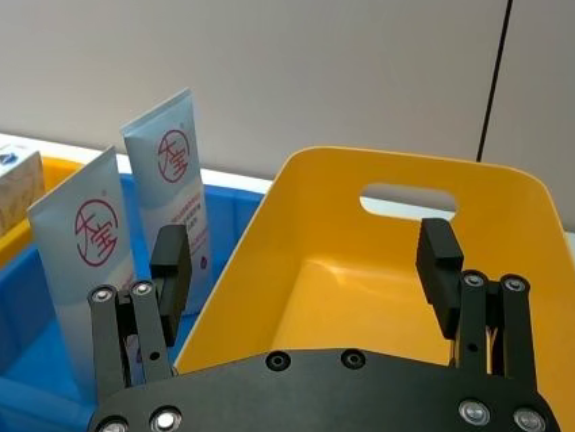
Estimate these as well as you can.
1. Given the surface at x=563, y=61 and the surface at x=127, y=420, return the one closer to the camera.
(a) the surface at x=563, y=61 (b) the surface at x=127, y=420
b
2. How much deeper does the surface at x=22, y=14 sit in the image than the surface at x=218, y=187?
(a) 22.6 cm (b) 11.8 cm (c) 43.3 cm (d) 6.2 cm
b
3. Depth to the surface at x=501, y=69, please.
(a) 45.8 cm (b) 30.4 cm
a
